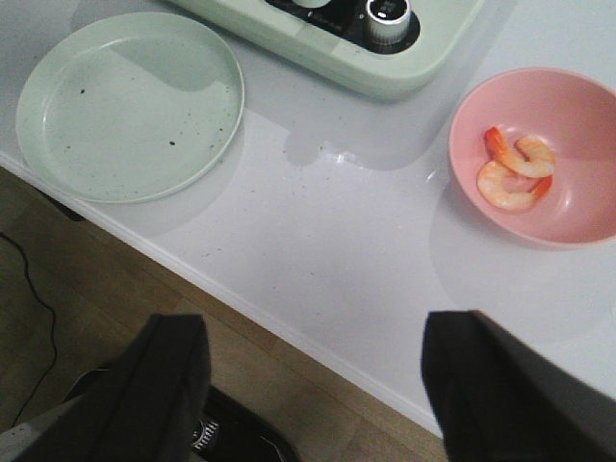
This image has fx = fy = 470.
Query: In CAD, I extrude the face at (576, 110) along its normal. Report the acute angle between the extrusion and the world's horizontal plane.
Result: 28 degrees
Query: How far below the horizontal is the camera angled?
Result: 69 degrees
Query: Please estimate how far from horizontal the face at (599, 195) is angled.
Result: 47 degrees
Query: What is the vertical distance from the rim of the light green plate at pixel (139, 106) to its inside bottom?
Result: 1.6 cm
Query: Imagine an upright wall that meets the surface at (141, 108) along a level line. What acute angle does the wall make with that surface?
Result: 88 degrees
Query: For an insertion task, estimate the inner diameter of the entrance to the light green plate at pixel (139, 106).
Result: 17.4 cm
